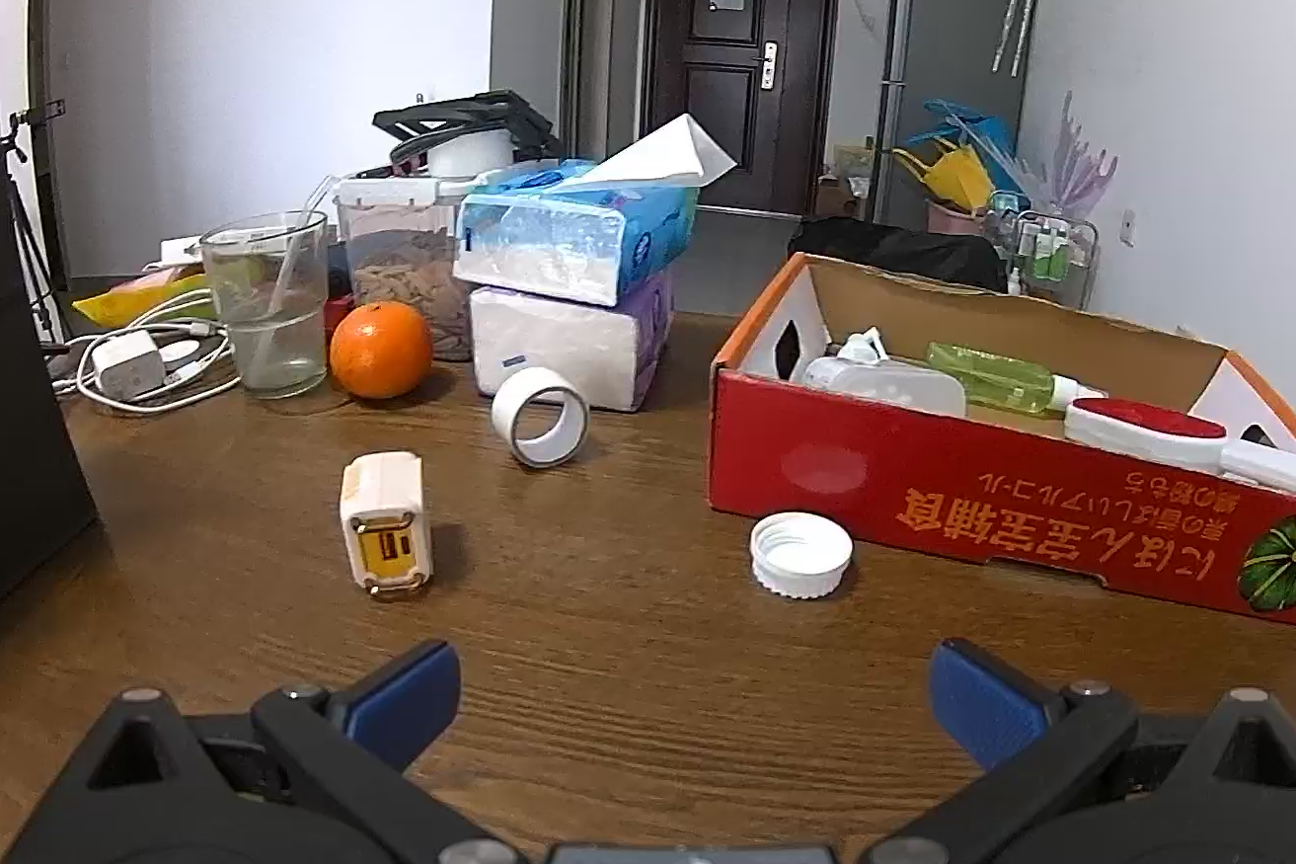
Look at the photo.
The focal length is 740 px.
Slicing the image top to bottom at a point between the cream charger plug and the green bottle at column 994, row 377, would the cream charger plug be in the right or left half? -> left
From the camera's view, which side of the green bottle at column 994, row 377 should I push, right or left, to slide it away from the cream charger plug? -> left
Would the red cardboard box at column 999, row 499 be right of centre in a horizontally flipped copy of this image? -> no
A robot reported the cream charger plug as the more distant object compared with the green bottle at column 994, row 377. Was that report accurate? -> no
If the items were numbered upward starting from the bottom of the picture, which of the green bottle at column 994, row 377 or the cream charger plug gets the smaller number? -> the cream charger plug
